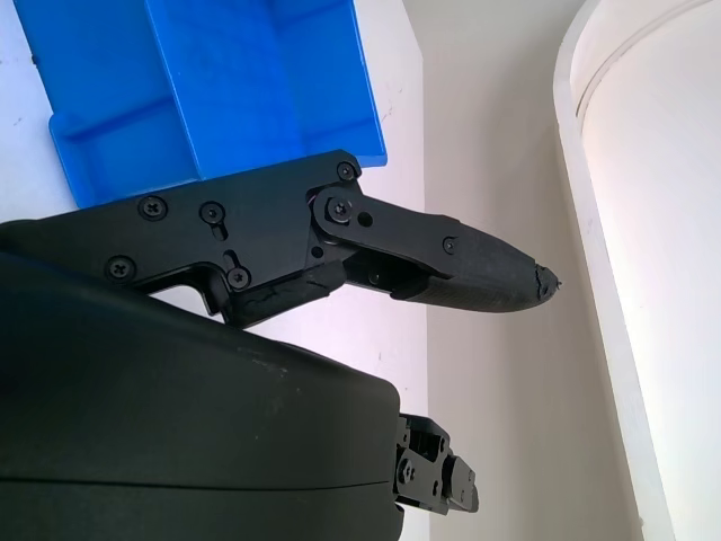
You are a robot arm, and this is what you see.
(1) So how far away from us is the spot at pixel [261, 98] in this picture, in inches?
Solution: Maybe 12.4 in.
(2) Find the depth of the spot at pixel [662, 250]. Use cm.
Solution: The spot at pixel [662, 250] sits about 62.5 cm away.
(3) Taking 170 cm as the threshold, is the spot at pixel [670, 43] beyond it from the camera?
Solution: No
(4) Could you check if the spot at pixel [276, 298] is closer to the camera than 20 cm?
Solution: Yes
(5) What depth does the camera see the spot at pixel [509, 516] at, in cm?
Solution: 52.8 cm, roughly.
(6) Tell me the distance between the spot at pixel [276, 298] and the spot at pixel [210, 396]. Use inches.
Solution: That's roughly 1.0 in.
